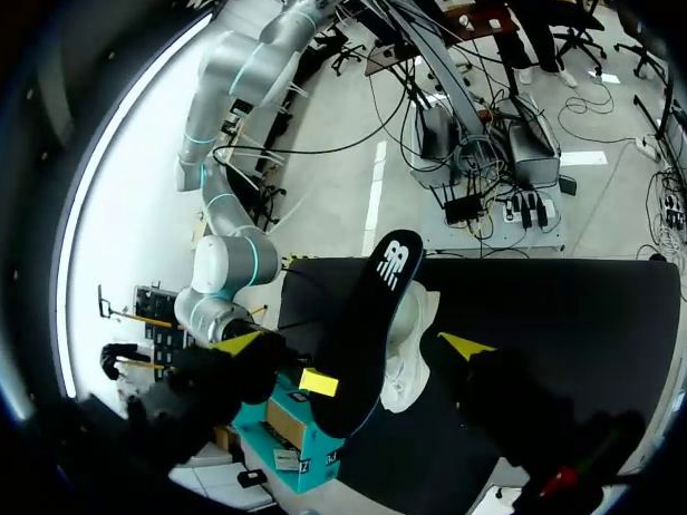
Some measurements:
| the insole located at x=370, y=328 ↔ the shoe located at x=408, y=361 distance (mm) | 210 |
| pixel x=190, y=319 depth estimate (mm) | 343 |
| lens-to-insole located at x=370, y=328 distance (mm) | 244 |
